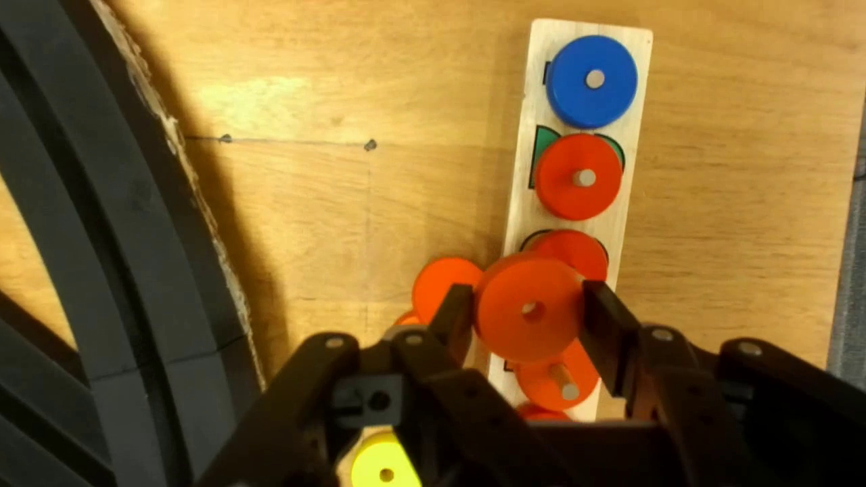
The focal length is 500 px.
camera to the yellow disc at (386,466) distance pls Around 9.5in.
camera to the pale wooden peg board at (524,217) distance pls Around 8.8in.
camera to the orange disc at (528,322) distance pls Around 6.2in.
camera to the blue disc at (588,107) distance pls Around 8.2in.
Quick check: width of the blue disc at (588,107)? Around 1.5in across.
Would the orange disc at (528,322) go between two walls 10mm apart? No
